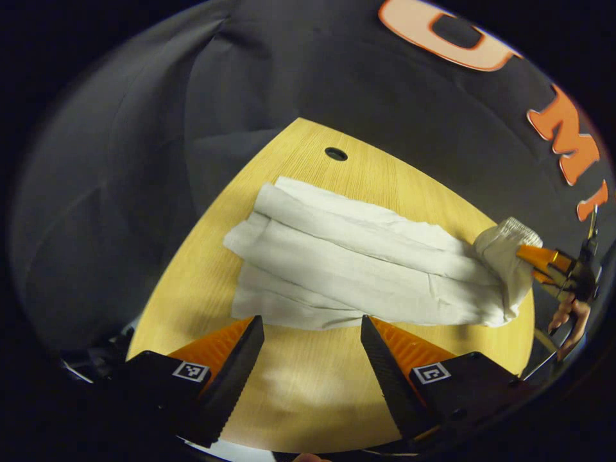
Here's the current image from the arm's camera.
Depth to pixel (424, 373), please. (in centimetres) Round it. That's 6 centimetres.
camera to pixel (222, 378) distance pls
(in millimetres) About 63 millimetres from the camera.
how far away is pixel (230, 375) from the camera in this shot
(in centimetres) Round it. About 7 centimetres.
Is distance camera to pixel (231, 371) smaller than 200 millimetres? yes
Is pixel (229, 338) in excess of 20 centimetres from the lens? no
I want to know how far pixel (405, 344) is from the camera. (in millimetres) Looks like 93 millimetres.
